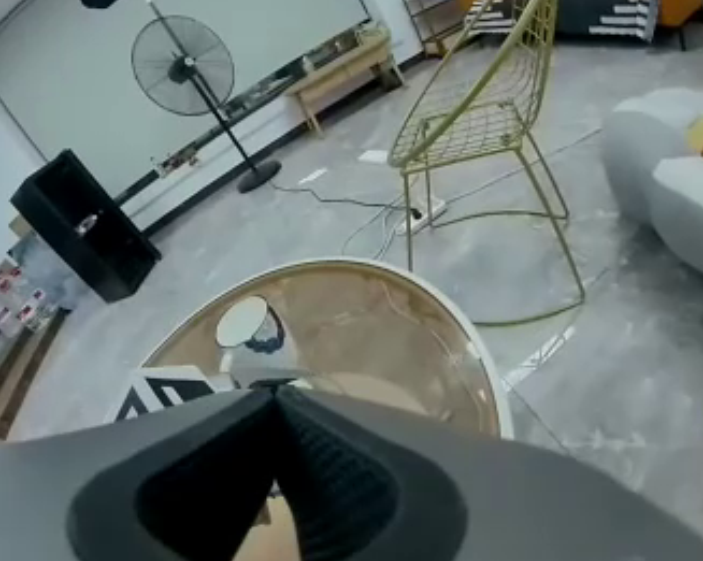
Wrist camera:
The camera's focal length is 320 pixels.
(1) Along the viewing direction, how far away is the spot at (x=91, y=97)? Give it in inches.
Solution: 80.2 in
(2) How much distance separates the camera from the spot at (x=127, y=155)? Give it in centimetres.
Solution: 244.4 cm
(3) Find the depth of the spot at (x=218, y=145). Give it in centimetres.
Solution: 261.2 cm
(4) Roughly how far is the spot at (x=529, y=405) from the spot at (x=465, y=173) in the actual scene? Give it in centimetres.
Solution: 97.0 cm
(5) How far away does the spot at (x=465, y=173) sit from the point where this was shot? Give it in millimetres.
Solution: 1334 mm
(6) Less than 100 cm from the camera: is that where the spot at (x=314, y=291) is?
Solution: yes
